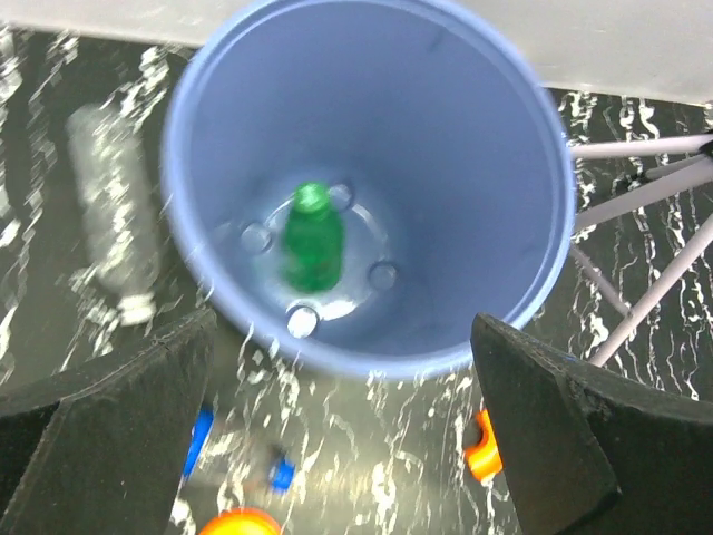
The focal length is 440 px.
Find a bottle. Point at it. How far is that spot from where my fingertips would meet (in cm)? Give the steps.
Where the fingertips would meet: pixel (342, 324), depth ≈ 14.9 cm
Bottle: pixel (105, 145), depth ≈ 45.2 cm
Forward = object depth - fingertip depth = 45.2 - 14.9 = 30.3 cm
Right of the fingertips ≈ -25.2 cm
Down from the fingertips ≈ -14.9 cm
Straight-line distance = sqrt(forward^2 + right^2 + down^2) = sqrt(30.3^2 + (-25.2)^2 + (-14.9)^2) = 42.1 cm
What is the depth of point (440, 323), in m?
0.340
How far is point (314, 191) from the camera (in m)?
0.353
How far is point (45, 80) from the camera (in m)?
0.485
